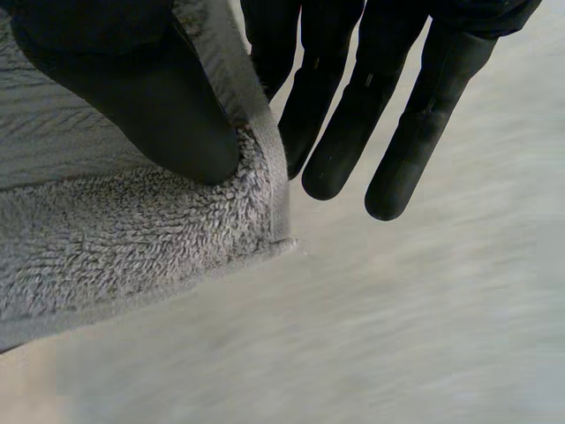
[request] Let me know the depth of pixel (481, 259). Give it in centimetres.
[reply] 65.0 cm.
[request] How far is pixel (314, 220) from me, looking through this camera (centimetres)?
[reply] 57.9 cm.
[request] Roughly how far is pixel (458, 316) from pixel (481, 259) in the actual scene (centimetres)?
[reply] 12.0 cm.
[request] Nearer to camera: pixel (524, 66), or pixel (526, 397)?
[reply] Pixel (524, 66).
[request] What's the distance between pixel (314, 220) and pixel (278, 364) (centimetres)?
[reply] 27.1 cm.
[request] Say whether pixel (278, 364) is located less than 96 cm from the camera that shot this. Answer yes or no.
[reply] Yes.
